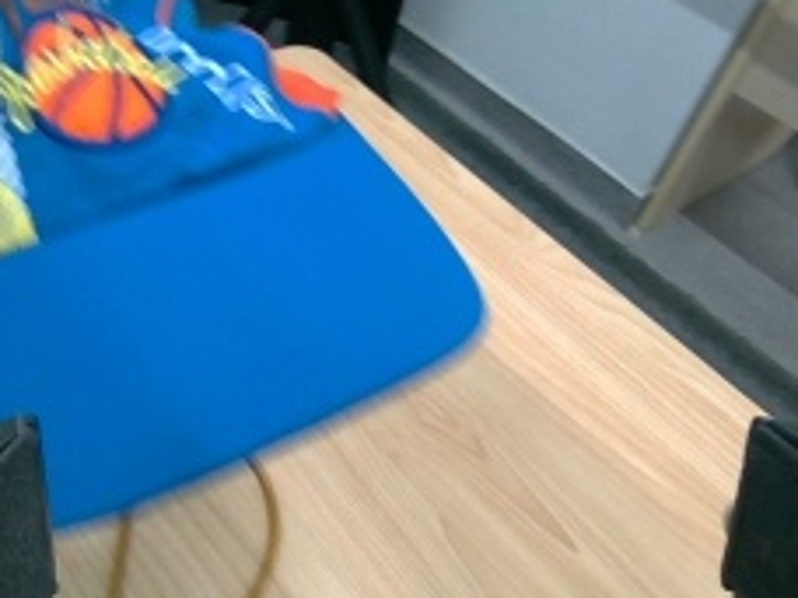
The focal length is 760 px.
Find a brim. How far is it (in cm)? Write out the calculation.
Position in the image: (201, 323)
Edge pixels: (123, 213), (213, 471)
Size in the image = sqrt((213 - 123)^2 + (471 - 213)^2) = 273 px
Actual size ≈ 6.2 cm
Distance from the camera = focal length * actual size / size in the image = 760 * 6.2 / 273 = 17.3 cm
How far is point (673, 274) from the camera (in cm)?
152.7
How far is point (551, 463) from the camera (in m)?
0.447
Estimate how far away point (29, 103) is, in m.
0.167
